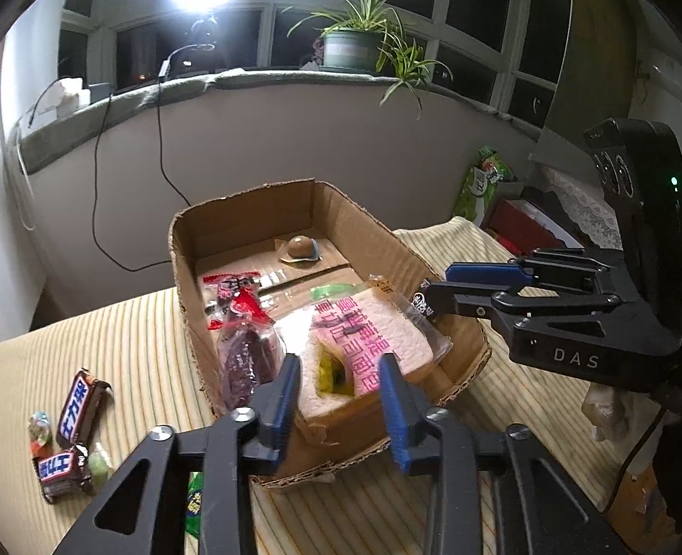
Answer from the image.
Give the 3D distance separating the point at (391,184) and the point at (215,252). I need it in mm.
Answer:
526 millimeters.
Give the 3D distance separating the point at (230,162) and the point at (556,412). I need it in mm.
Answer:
613 millimeters.
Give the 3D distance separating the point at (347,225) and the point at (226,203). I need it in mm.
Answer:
128 millimeters.
